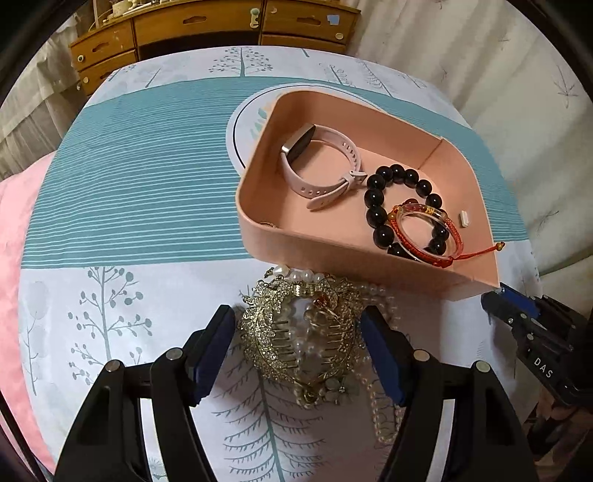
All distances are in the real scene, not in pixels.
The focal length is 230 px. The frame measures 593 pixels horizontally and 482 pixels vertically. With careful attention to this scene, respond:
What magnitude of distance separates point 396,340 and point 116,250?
0.572 feet

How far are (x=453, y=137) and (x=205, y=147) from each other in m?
0.340

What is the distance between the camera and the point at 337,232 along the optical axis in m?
0.153

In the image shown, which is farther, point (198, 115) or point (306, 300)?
point (198, 115)

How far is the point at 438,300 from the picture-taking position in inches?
5.96

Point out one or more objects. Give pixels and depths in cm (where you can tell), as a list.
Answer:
- pink tray [371,267]: 11.8 cm
- pink smartwatch [319,163]: 17.2 cm
- black bead bracelet [400,200]
- pearl necklace [382,400]
- white printed circle [245,126]: 17.7 cm
- red cord bracelet [426,230]

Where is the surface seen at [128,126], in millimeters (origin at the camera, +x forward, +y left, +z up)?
(159, 170, 127)

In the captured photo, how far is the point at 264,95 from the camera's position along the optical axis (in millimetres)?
200

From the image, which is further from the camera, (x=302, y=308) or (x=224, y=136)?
(x=224, y=136)

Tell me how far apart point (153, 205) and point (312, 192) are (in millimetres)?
113

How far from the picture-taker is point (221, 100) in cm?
18.8

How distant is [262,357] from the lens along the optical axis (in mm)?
115

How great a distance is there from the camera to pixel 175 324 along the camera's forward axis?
116 mm

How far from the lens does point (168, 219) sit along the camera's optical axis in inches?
5.39

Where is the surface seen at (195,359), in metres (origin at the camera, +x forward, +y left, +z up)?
(0.072, 0.037, -0.040)

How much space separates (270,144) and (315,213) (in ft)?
0.184

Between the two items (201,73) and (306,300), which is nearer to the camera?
(306,300)

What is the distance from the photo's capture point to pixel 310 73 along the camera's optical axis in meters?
0.235
